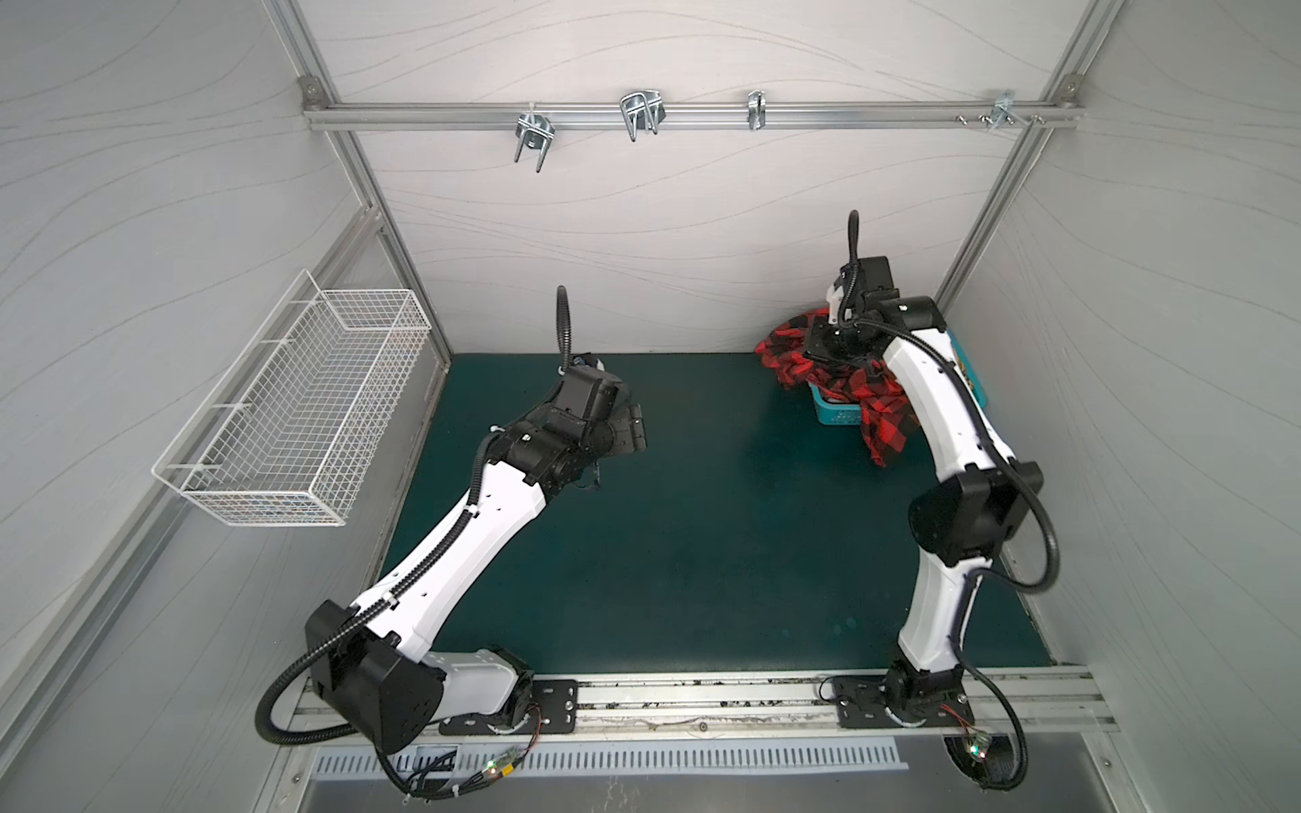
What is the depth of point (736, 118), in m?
0.82
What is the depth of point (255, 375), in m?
0.66
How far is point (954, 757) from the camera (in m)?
0.71
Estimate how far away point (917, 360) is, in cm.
58.2
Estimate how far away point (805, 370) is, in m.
0.87
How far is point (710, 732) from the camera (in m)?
0.73
